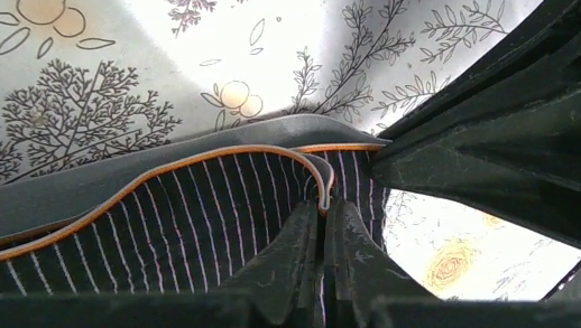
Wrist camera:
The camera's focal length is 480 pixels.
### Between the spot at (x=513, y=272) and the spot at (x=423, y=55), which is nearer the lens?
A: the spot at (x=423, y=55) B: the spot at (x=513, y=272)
A

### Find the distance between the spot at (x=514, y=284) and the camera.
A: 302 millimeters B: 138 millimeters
A

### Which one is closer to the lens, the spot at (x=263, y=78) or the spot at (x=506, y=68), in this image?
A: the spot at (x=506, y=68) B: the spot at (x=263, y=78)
A

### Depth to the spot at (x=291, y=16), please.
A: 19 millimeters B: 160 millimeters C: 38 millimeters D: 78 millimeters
B

